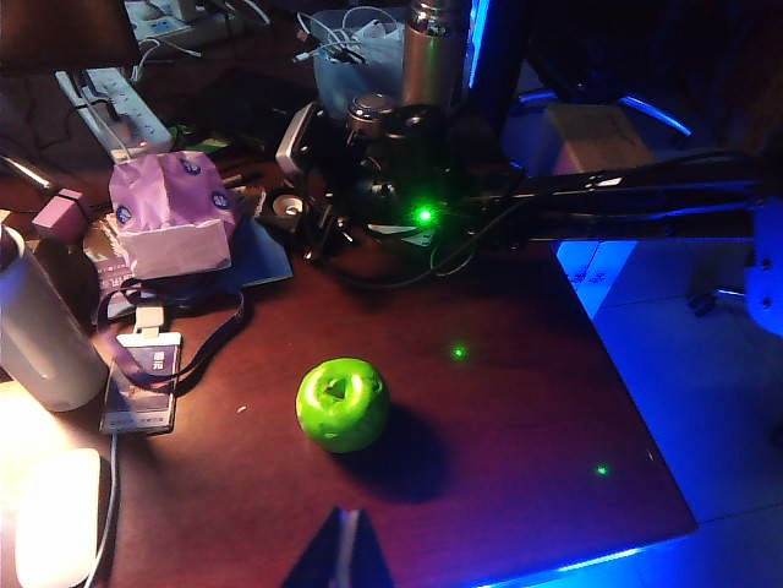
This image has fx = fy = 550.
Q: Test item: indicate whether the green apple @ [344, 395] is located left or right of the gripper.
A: left
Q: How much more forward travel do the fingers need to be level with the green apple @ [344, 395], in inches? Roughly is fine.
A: 12 inches
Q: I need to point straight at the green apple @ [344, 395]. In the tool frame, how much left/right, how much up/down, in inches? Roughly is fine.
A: left: 2 inches / down: 9 inches
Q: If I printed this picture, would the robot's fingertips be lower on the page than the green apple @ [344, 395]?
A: yes
